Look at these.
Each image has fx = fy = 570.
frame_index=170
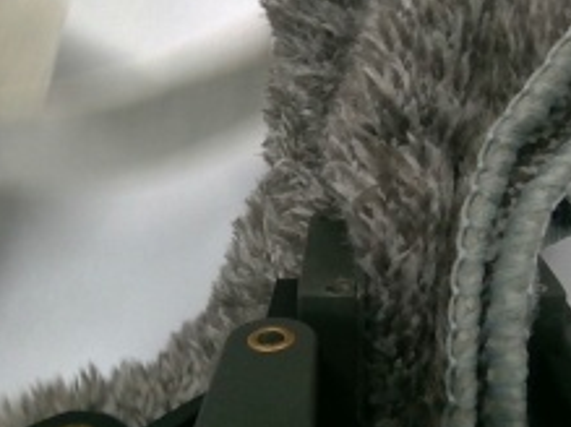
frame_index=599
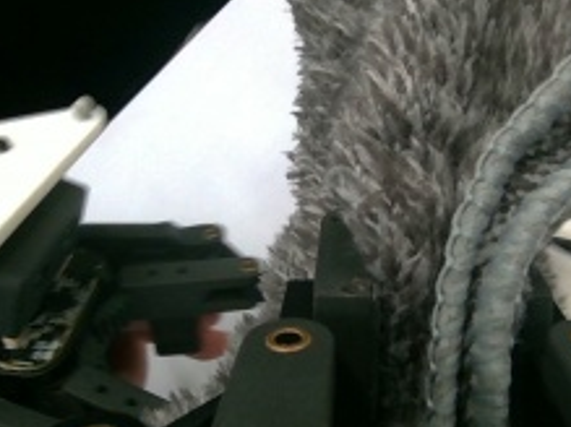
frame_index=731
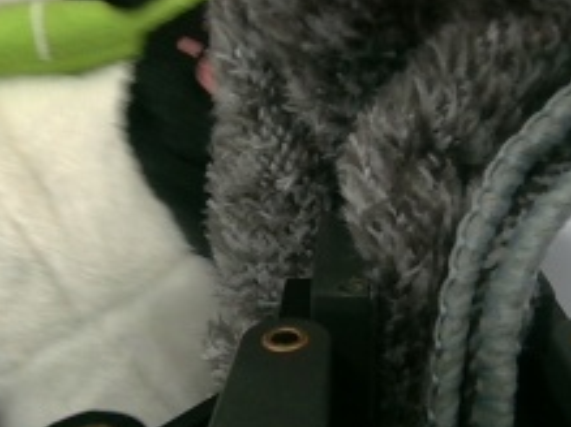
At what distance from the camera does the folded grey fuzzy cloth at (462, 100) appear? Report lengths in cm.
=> 8.1
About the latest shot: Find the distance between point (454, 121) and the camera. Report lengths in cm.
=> 8.1
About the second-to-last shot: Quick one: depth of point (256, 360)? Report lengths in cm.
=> 6.9
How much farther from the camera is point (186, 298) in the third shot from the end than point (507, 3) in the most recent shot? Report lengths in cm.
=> 7.9
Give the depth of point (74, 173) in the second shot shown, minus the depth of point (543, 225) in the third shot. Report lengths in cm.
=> 37.3
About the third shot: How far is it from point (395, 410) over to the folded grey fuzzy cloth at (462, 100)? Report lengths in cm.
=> 4.7
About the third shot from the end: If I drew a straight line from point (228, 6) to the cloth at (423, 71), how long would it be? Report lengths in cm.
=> 12.6
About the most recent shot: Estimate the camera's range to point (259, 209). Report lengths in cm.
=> 11.1
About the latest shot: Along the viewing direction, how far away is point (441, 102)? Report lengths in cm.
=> 8.2
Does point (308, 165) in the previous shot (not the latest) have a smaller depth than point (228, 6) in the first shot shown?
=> Yes
